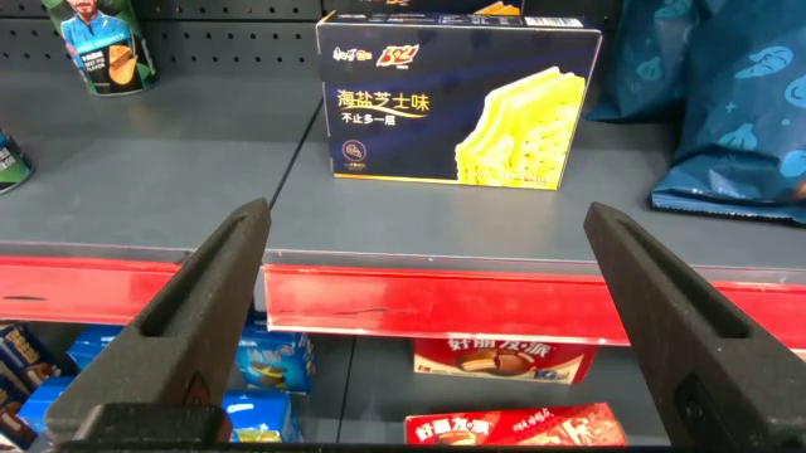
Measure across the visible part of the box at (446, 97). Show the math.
Real size ≈ 18.1 cm
Edges: (324, 90), (581, 105)
Apparent size = sqrt((581 - 324)^2 + (105 - 90)^2) = 257 px
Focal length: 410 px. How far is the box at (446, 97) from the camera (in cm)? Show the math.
Distance = focal length * real size / apparent size = 410 * 18.1 / 257 = 28.9 cm
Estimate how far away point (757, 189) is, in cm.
26.7
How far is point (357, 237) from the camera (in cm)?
26.5
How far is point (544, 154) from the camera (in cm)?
31.4
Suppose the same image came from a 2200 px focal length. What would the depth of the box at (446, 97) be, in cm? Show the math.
Distance = focal length * real size / apparent size = 2200 * 18.1 / 257 = 154.9 cm
